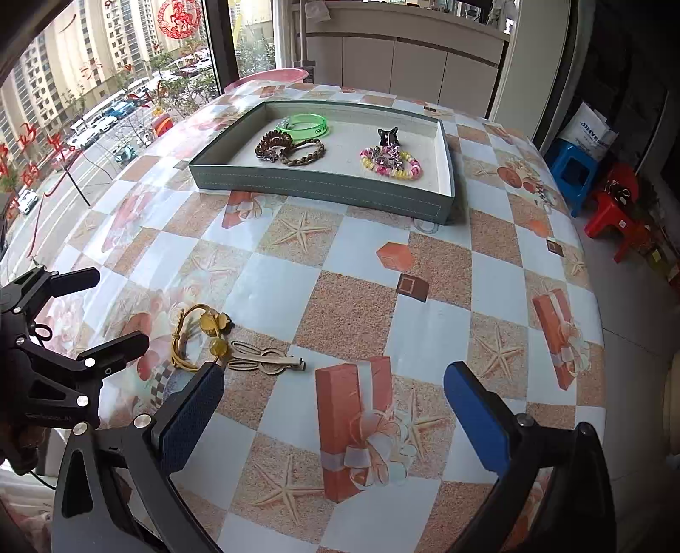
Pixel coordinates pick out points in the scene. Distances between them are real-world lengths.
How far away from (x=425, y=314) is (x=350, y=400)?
0.281 feet

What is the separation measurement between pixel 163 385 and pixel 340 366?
5.39 inches

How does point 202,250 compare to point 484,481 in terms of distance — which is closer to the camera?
point 484,481

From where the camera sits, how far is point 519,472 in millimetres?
43

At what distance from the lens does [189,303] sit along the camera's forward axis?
196 millimetres

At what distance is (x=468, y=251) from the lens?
0.22 m

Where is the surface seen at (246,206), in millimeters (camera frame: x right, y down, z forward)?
(-91, -88, 252)

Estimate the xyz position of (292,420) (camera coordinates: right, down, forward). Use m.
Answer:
(-0.026, 0.084, 0.153)

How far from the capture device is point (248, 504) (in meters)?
0.12

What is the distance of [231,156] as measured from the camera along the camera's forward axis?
0.999 feet

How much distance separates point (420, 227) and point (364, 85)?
149.4 cm

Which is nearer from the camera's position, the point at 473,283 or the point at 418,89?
the point at 473,283

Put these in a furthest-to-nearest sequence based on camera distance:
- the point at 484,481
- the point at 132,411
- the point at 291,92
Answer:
the point at 291,92
the point at 132,411
the point at 484,481

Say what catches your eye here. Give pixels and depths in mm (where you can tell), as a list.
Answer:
- beige rabbit-shaped hair clip [264, 360]: 170 mm
- pink-yellow bead bracelet [391, 164]
- pink basin [272, 75]: 967 mm
- green bangle [304, 126]
- grey-green tray [323, 187]: 238 mm

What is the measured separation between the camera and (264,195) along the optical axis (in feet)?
0.85

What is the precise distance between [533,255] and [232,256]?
30.6cm

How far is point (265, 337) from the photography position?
0.598 ft

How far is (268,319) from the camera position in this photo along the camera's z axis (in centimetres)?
19.0
